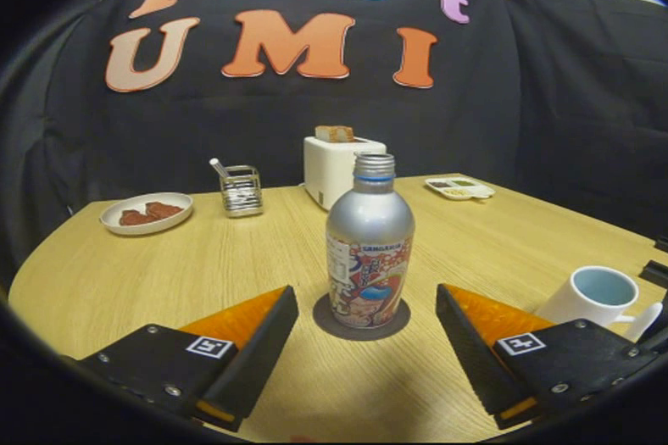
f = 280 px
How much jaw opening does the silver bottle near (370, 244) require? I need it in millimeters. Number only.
57
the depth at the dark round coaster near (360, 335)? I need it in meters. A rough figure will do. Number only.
0.20
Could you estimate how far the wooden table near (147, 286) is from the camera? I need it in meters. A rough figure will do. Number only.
0.22
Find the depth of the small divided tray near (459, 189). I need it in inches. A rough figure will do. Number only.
23
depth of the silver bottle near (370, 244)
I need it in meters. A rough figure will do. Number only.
0.17
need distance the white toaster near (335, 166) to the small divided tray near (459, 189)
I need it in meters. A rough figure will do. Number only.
0.30
